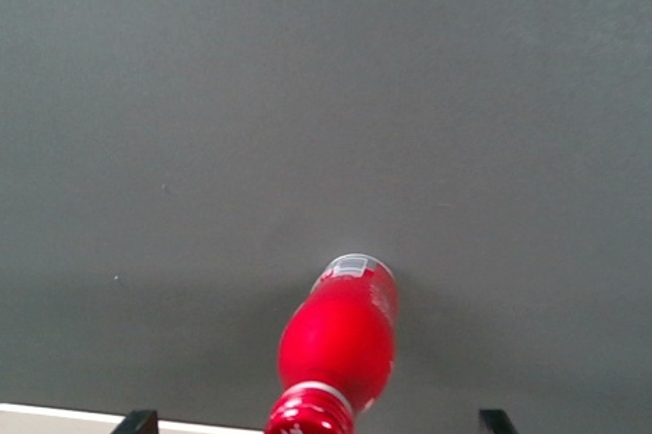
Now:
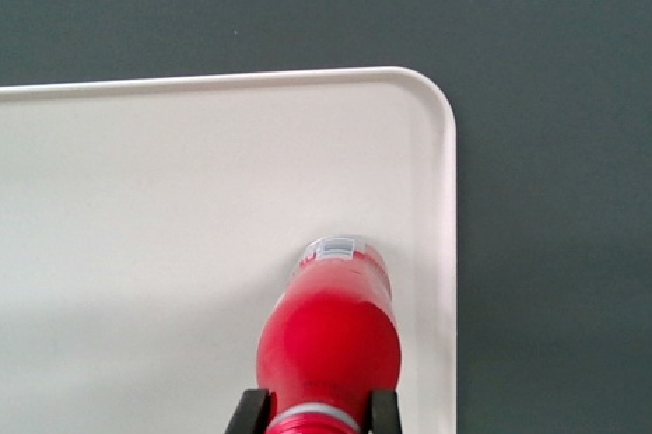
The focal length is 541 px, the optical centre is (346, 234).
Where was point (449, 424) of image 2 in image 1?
out of view
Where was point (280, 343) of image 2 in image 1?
moved
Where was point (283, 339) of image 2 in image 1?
moved
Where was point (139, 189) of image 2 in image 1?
out of view
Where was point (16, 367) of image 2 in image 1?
out of view
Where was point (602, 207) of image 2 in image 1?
out of view
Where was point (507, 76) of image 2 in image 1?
out of view
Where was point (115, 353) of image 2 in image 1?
out of view
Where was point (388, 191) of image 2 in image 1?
out of view
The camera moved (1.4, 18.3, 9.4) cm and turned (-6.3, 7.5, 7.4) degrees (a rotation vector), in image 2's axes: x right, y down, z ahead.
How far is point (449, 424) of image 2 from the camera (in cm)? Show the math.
In image 1: out of view, so can't triangulate
Depth by eye ≈ 33.4 cm
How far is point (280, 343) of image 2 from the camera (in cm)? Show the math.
In image 1: it moved, so can't triangulate
Depth by eye ≈ 17.2 cm
